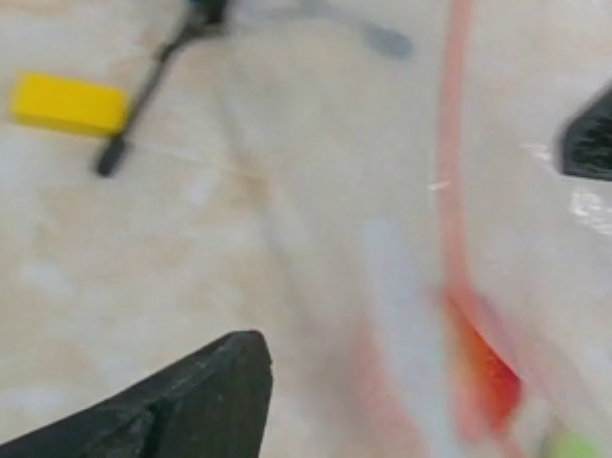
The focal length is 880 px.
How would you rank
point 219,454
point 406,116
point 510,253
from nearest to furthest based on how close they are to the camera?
point 219,454 → point 510,253 → point 406,116

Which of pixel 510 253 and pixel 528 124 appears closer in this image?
pixel 510 253

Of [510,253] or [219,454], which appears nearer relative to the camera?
[219,454]

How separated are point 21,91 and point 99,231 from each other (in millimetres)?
80

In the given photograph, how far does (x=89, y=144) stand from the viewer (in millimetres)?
476

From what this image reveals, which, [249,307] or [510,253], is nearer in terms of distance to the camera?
[249,307]

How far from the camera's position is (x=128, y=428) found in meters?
0.107

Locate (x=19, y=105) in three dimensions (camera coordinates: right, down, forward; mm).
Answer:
(-134, -60, 467)

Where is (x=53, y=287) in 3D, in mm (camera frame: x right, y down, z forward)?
(-112, 27, 437)

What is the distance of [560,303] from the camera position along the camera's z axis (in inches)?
19.01

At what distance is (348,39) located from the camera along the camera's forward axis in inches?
21.44

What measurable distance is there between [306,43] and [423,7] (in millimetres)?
90

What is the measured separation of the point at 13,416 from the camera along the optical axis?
1.336 feet

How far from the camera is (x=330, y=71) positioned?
52.9 cm

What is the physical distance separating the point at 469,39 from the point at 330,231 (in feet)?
0.588

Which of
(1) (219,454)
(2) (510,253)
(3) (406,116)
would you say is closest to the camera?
(1) (219,454)

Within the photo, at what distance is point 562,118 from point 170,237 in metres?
0.258

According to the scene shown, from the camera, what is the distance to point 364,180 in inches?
19.51

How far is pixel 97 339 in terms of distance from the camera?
0.430m

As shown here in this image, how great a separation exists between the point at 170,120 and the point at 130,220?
0.064 m

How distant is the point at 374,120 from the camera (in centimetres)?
51.9

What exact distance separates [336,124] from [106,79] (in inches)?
4.82

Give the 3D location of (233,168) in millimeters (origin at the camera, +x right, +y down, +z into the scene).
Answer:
(-35, -32, 485)
